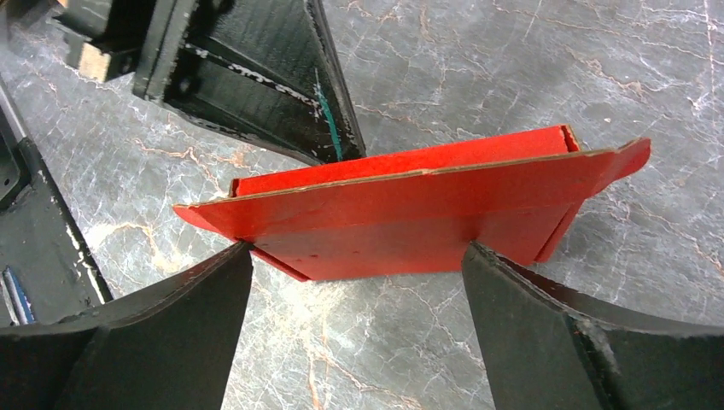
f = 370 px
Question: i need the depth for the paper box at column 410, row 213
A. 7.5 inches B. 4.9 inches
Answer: B

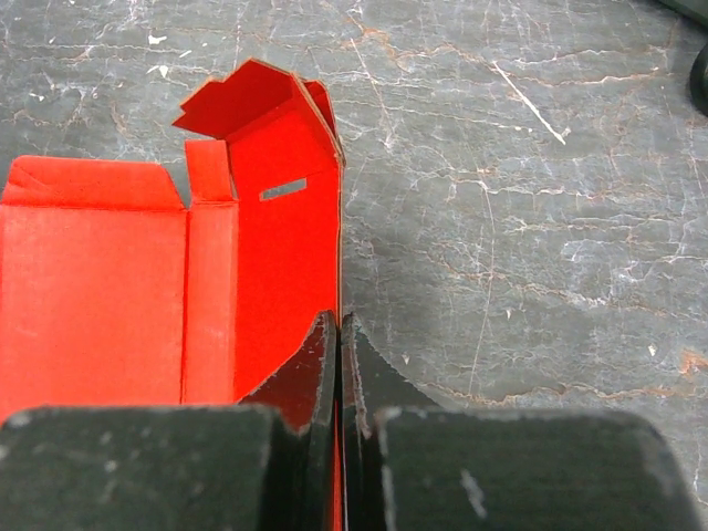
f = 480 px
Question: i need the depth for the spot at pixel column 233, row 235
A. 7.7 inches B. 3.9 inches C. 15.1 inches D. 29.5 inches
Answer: A

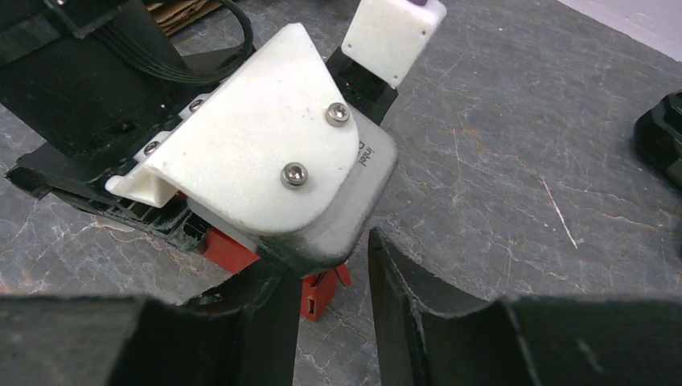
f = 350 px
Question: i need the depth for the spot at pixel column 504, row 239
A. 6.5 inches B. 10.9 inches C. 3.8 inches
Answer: B

